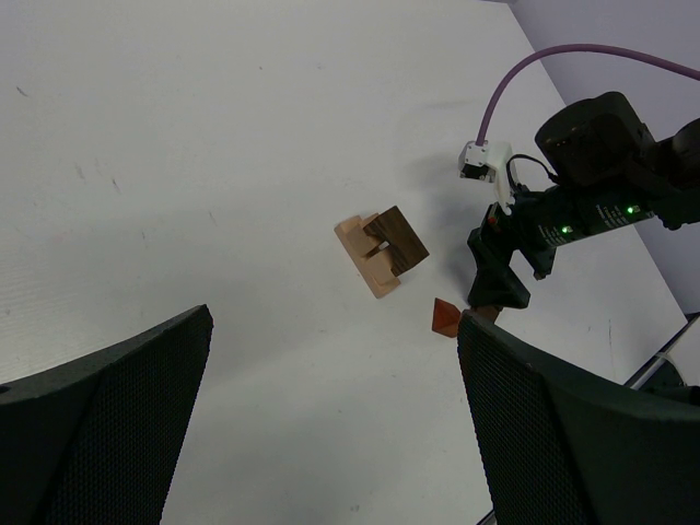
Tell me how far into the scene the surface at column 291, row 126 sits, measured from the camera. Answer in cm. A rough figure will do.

49 cm.

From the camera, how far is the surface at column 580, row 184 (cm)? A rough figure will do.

37 cm.

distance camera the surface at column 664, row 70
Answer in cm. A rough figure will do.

72 cm.

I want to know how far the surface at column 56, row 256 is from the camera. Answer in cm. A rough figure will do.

34 cm.

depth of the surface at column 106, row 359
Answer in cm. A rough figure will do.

10 cm.

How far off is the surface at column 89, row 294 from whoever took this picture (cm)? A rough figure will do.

34 cm.

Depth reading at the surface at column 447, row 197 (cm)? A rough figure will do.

57 cm.

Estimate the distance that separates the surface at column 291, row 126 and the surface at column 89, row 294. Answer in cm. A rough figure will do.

28 cm.

